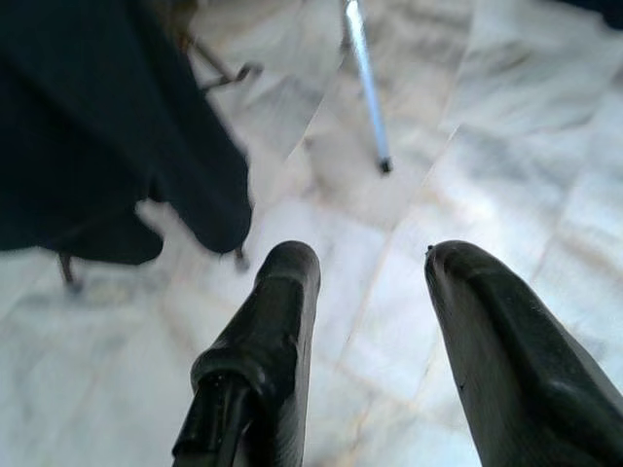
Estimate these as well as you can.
real distance the surface at (591,245) to the surface at (9,377): 124 cm
the surface at (112,367) camera depth: 81 cm
depth of the surface at (554,294): 73 cm
depth at the surface at (76,385): 81 cm
measured distance the surface at (76,385) to the surface at (554,294): 97 cm
sensor-to-surface at (326,219) distance: 87 cm
the surface at (9,377) z-depth: 85 cm
the surface at (591,245) z distance from camera: 76 cm
